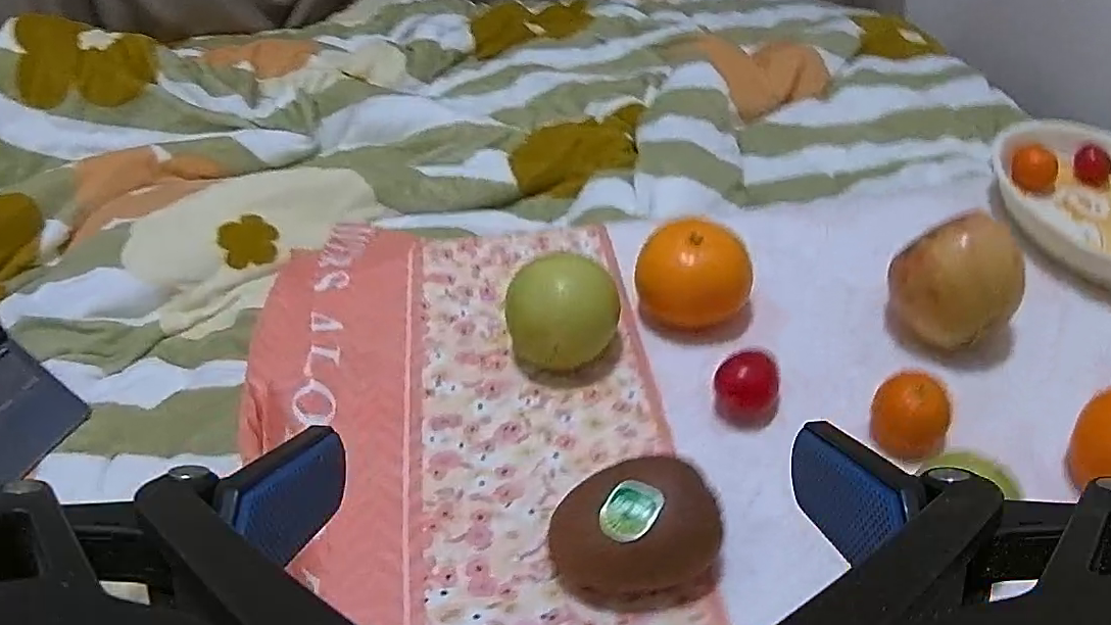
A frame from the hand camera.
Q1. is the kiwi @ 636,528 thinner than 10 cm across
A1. yes

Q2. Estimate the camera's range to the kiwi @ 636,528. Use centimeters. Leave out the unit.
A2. 24.7

